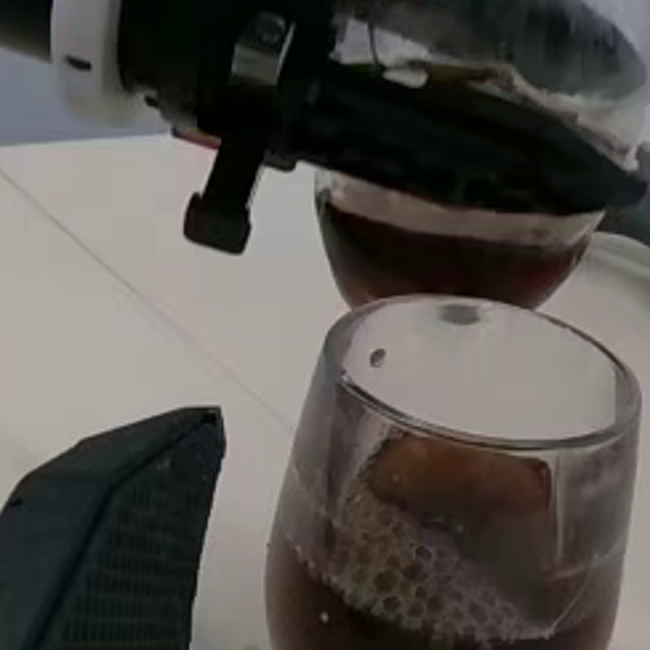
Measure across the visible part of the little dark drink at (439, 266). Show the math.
Physical span ≈ 5.2 cm
Edges: (326, 248), (557, 286)
Span in pixels = sqrt((557 - 326)^2 + (286 - 248)^2) = 234 px
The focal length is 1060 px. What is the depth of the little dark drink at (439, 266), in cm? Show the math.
Distance = focal length * physical span / span in pixels = 1060 * 5.2 / 234 = 23.6 cm
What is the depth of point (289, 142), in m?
0.207
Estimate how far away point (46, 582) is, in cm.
6.6
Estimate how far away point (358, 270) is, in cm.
23.2
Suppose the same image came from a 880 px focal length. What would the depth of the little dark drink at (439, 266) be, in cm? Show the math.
Distance = focal length * physical span / span in pixels = 880 * 5.2 / 234 = 19.6 cm
